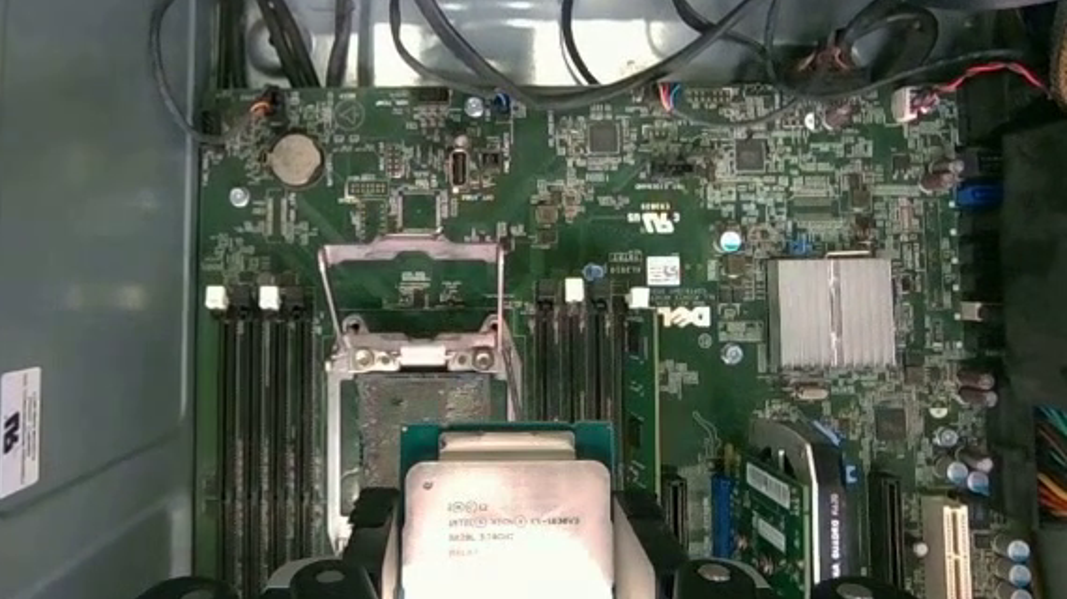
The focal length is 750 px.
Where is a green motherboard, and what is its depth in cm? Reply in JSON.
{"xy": [637, 221], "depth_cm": 29.5}
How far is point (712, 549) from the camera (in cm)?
28.5
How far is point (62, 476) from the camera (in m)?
0.203
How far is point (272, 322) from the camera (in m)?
0.290
